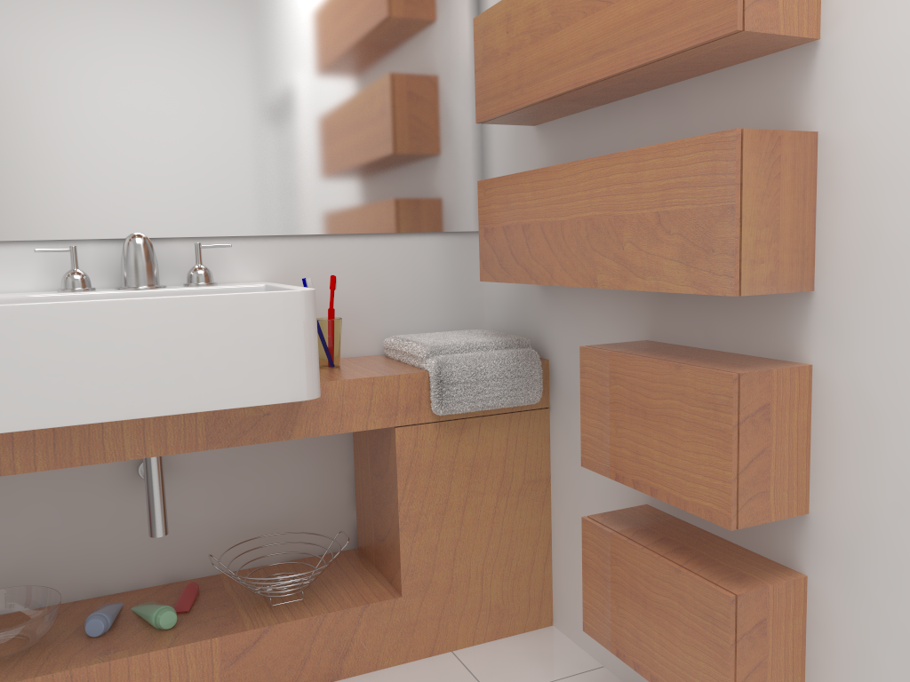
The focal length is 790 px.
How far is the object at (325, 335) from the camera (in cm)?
196.7
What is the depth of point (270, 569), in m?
1.851
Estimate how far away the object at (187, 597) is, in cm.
190.0
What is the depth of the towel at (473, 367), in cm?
205.8
